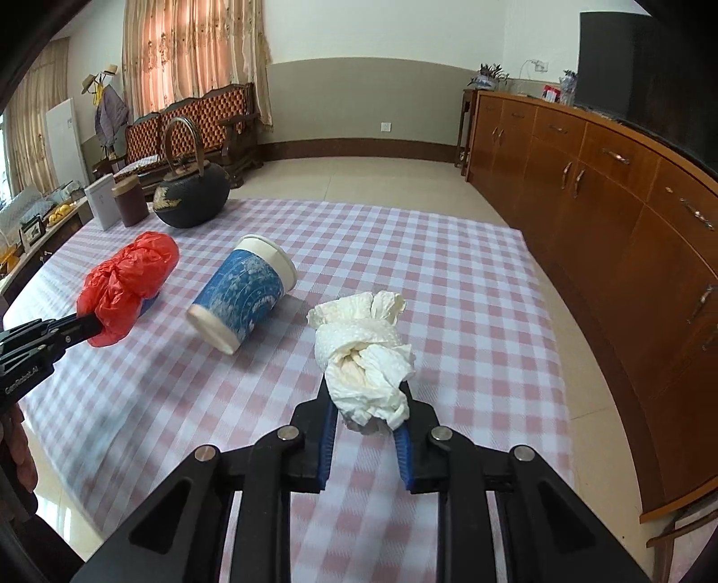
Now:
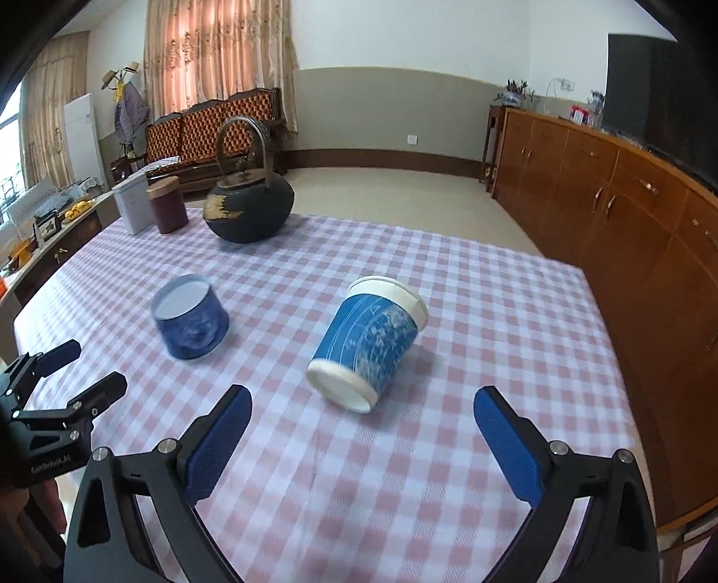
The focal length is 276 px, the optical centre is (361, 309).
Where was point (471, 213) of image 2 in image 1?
[443, 196]
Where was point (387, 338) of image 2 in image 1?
[241, 283]
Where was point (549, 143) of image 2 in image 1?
[519, 122]
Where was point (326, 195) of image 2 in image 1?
[299, 185]
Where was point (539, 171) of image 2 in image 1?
[510, 151]
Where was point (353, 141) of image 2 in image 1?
[328, 131]
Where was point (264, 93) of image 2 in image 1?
[238, 88]
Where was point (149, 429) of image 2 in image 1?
[91, 379]
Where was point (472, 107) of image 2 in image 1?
[446, 92]
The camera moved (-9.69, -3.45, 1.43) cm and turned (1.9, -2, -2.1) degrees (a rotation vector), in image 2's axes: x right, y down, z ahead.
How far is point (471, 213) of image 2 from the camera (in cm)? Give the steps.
In image 1: (443, 196)
Lens distortion: too large to triangulate
Depth: about 158.2 cm
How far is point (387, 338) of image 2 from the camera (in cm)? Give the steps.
In image 1: (241, 283)
Lens distortion: too large to triangulate
Depth: about 18.0 cm
